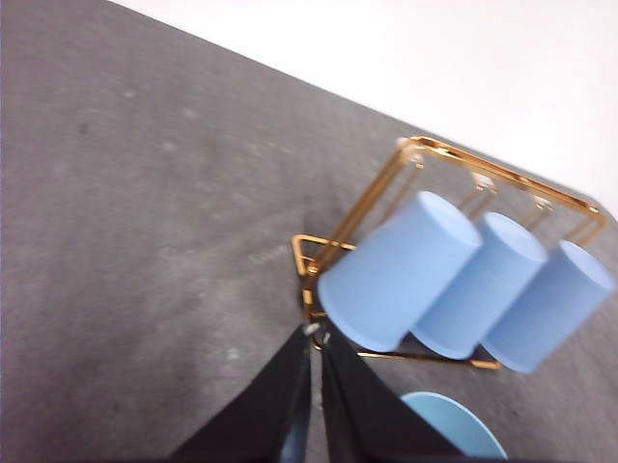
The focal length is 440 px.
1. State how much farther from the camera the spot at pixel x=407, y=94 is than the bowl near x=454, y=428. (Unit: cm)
Roughly 42.2 cm
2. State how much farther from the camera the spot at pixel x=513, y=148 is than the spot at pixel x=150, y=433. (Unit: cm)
Roughly 60.3 cm
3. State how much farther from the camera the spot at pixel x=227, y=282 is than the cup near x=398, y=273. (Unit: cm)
Roughly 6.3 cm
